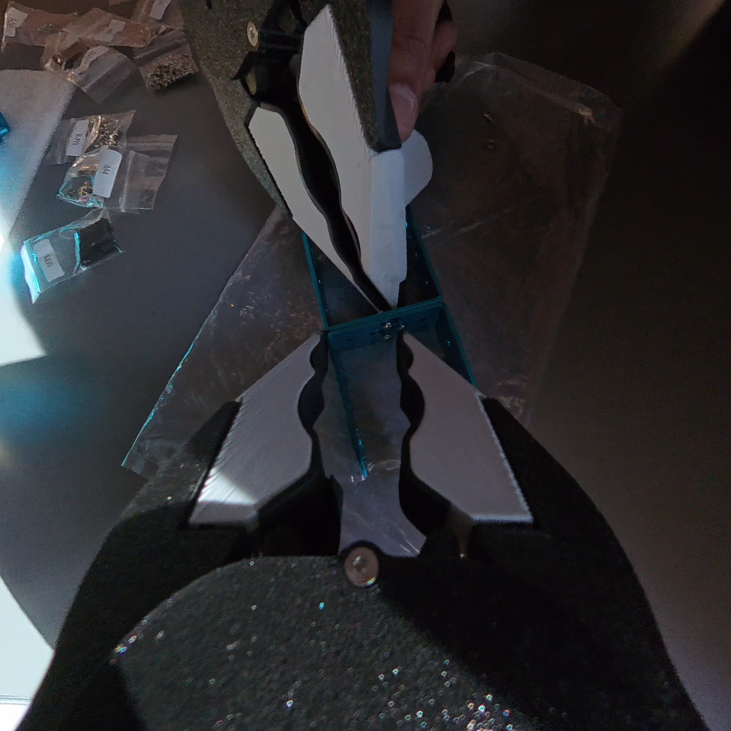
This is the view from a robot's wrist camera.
Say the depth of pixel (203, 221). (Unit: centimeters) Roughly is fine. Format: JSON
=> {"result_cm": 19}
Between pixel (305, 86) and the white sheet located at (12, 327), how much farther out is the latter, in centimeters? Roughly is fine. Format: JSON
=> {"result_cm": 7}
What's the depth to pixel (515, 504), in centimeters? Roughly is fine. Format: JSON
=> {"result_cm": 7}
